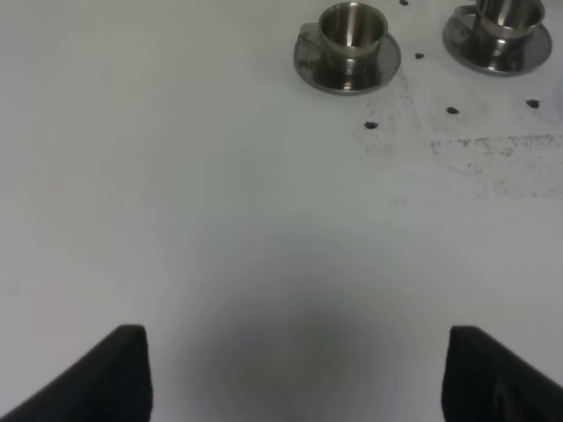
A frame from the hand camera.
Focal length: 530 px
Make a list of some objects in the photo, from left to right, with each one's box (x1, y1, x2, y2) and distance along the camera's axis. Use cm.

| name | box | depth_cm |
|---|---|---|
| stainless steel saucer | [294, 25, 401, 95] | 45.6 |
| stainless steel cup | [300, 3, 388, 75] | 45.2 |
| stainless steel saucer | [443, 15, 552, 76] | 47.0 |
| stainless steel cup | [454, 0, 545, 56] | 43.8 |

